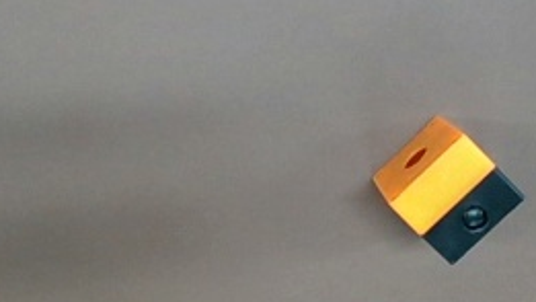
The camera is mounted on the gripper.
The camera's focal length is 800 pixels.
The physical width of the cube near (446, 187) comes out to 3.4 in.
